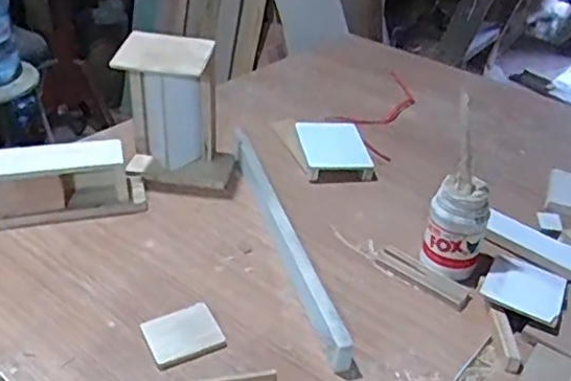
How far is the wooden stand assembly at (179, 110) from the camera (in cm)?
102.3
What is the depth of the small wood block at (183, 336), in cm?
76.9
